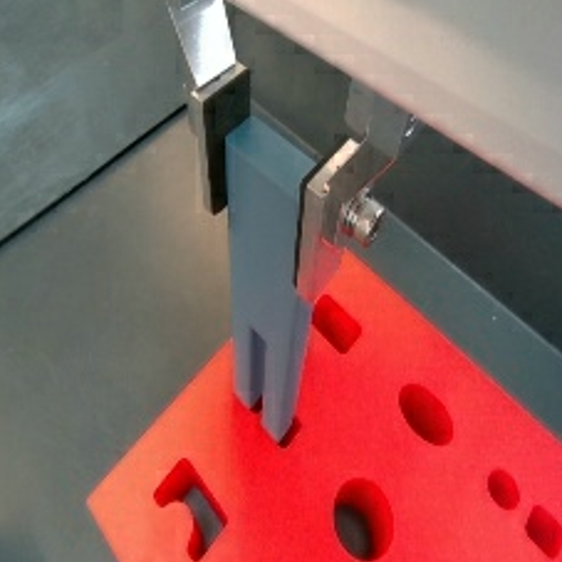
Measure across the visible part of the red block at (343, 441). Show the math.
Physical size ≈ 26.2 cm
Opposite edges: (139, 441), (558, 441)
Apparent size = 558 - 139 = 419 px
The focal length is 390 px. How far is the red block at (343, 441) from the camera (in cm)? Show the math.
Depth = focal length * physical size / apparent size = 390 * 26.2 / 419 = 24.4 cm
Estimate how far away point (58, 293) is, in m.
0.353
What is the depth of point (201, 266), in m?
0.365
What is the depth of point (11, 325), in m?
0.339
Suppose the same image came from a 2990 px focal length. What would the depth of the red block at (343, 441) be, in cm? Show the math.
Depth = focal length * physical size / apparent size = 2990 * 26.2 / 419 = 187.0 cm
